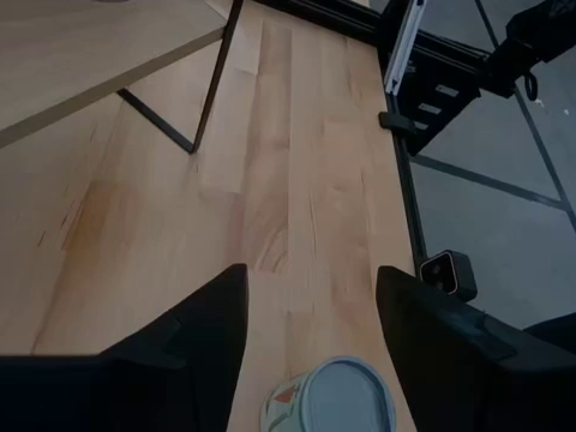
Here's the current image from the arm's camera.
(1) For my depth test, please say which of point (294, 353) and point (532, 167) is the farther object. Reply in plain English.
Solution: Point (532, 167) is deeper.
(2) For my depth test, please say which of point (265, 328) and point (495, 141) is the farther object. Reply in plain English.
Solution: Point (495, 141) is deeper.
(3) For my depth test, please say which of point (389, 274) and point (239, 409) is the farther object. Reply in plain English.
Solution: Point (239, 409) is deeper.
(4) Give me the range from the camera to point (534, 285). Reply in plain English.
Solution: Around 180.4cm.
